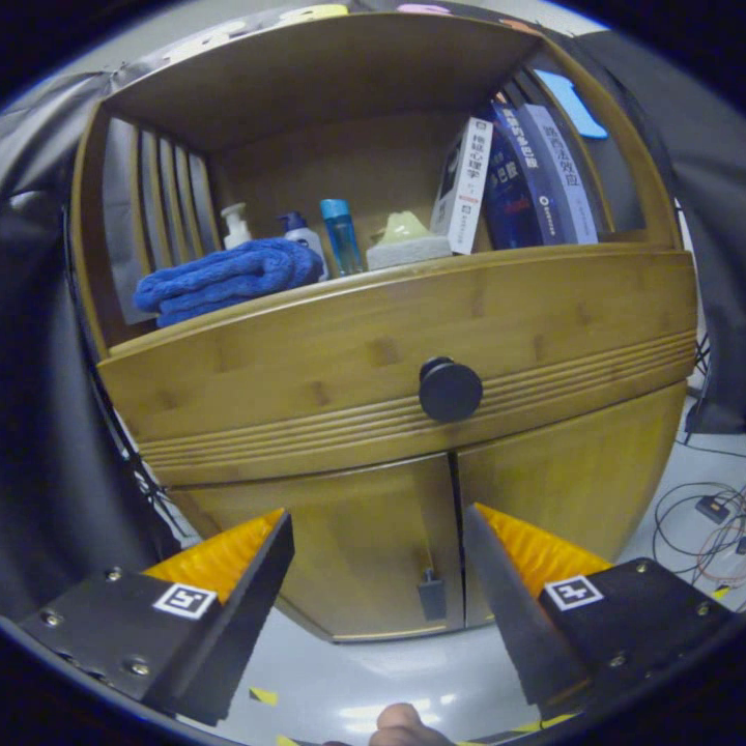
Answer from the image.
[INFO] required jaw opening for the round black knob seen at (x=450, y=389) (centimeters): 4.0
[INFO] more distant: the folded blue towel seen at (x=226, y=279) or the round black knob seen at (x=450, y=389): folded blue towel
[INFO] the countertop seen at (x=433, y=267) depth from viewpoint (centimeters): 20.7
